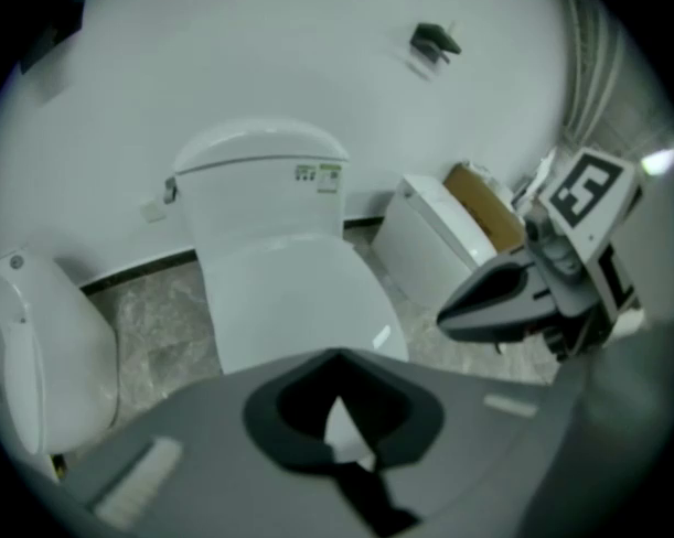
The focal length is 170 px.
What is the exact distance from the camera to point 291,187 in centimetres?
33.9

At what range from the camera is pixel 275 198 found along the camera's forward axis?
338 mm

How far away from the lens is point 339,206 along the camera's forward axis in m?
0.430

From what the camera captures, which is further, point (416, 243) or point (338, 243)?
point (416, 243)

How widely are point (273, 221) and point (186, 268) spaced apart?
685 millimetres

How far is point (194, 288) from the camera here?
64.2 cm

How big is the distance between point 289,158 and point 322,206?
0.150 meters

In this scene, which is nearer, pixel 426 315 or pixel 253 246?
pixel 253 246

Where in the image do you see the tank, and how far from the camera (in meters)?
(257, 201), 0.318 meters

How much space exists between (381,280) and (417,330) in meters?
0.370

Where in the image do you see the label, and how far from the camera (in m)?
(318,175), 0.345 m

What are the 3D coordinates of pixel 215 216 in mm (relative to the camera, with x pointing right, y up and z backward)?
(-246, 106, -284)

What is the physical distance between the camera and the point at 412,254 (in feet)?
2.685

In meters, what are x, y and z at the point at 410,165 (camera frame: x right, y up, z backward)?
(0.439, 0.613, -0.846)

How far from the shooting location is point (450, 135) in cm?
71.4

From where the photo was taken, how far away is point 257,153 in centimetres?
25.1

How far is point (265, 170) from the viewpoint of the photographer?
28.2cm

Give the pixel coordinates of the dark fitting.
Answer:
(434,39)

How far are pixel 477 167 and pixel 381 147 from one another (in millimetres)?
1013

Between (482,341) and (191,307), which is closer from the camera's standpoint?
(482,341)
